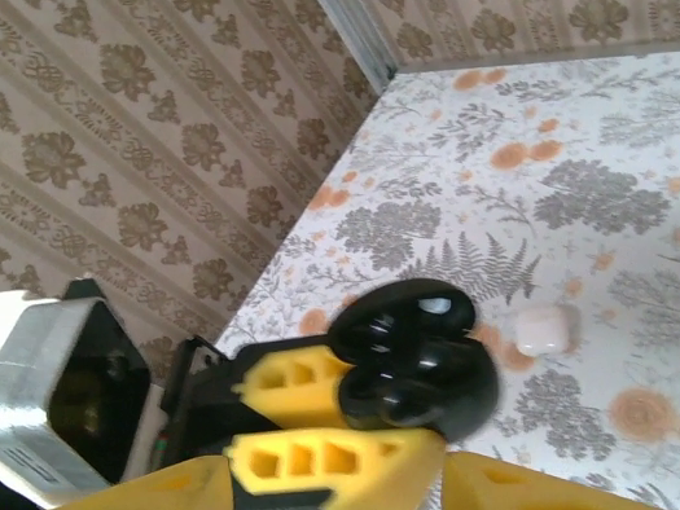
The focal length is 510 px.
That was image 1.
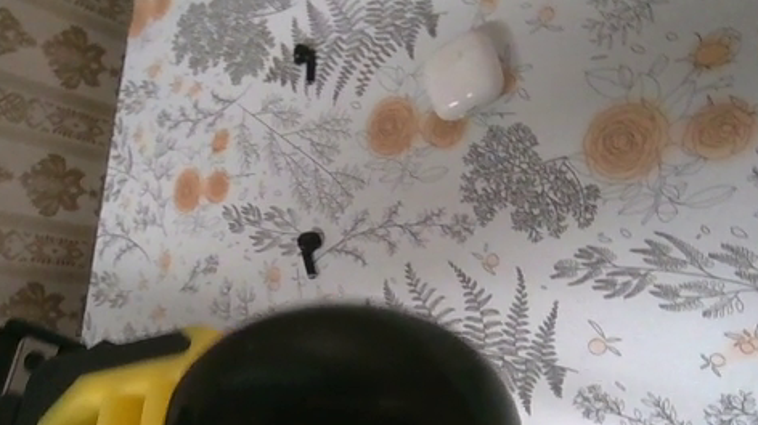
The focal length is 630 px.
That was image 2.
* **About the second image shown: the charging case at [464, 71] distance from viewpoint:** 356 mm
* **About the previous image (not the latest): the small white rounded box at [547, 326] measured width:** 44 mm
